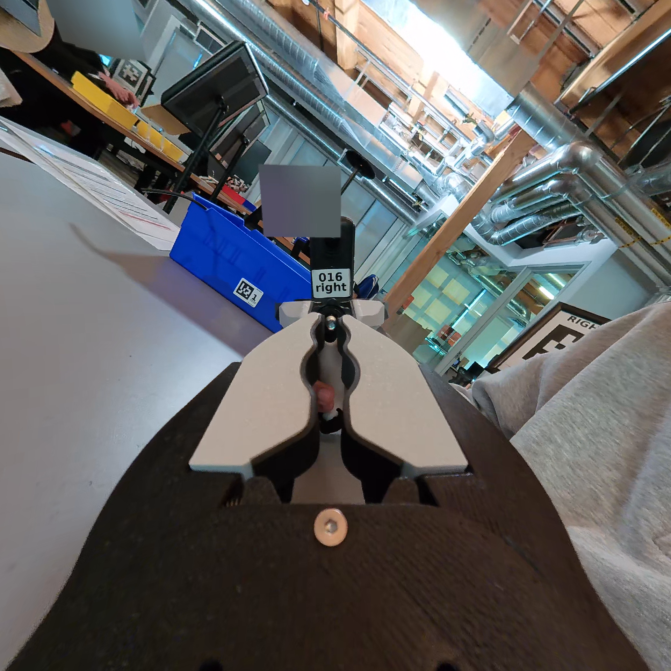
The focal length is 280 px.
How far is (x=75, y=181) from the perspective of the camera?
1.431ft

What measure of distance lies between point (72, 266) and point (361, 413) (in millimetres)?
315

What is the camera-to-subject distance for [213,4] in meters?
4.447

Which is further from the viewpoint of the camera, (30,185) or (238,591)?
(30,185)

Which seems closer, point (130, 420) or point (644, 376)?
point (130, 420)

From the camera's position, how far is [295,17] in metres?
4.318

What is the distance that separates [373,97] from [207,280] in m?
5.572

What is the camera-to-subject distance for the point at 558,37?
2340mm

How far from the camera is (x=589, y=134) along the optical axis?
88.16 inches

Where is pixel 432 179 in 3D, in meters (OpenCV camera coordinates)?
(1.502, -2.412, 4.361)

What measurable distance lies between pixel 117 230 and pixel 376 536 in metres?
0.496

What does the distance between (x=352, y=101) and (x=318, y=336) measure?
5283 mm

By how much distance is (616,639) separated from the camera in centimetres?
4.1

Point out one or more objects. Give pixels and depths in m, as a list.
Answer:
- blue bin (225, 254): 0.425 m
- printed sheet (91, 185): 0.471 m
- grey table (91, 345): 0.194 m

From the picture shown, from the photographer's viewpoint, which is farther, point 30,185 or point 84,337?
point 30,185

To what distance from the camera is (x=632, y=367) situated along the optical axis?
24.4cm

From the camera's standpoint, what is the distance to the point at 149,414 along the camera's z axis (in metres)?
0.180

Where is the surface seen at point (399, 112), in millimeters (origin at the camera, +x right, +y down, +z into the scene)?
(897, -3099, 3916)
